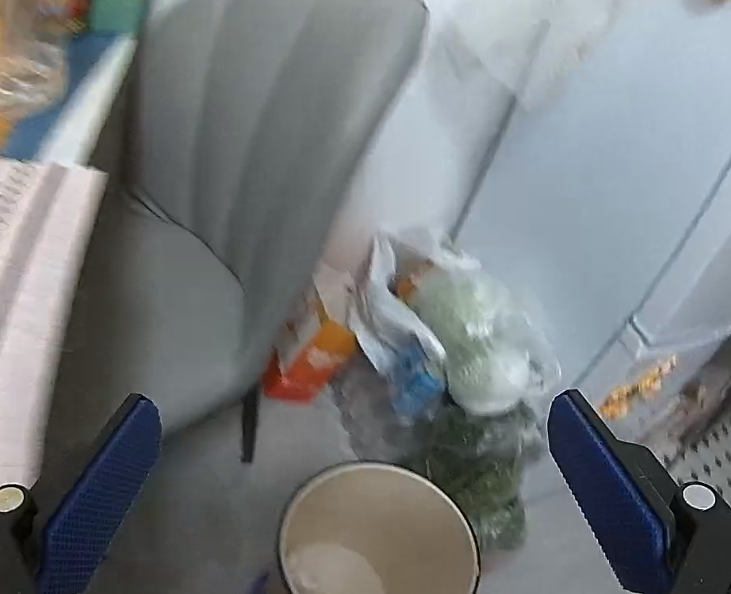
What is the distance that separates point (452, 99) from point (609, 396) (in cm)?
63.8

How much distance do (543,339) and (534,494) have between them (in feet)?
1.574

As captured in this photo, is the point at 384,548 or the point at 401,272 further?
the point at 401,272

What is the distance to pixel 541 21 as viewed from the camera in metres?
0.786

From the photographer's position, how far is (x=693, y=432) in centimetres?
123.3

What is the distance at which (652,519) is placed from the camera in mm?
68

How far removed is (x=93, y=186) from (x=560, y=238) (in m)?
0.764

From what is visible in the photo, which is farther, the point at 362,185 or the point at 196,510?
the point at 362,185

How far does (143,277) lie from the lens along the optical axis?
660mm

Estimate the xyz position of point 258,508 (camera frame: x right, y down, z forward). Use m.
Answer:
(-0.212, 0.430, 0.903)

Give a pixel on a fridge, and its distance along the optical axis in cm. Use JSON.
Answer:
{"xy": [709, 109], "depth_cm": 53.9}

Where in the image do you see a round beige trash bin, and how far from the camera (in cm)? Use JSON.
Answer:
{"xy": [434, 513], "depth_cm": 58.6}

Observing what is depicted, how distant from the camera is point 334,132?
1.568 ft

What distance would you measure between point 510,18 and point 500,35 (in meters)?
0.040

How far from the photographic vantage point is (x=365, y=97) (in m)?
0.459

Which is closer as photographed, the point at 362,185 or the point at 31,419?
the point at 31,419

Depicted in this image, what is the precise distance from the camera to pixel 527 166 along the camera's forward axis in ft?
2.961

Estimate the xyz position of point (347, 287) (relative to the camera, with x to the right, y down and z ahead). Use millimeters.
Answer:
(-39, -21, 1084)

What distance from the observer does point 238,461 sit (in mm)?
962
